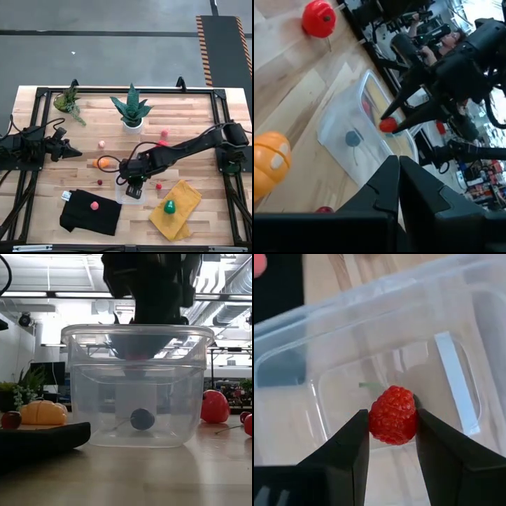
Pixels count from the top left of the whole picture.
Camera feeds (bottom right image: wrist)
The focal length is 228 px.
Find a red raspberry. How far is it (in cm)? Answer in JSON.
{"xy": [392, 415], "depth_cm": 9.9}
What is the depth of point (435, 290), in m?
0.183
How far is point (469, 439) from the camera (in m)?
0.073
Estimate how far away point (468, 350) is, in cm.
17.8
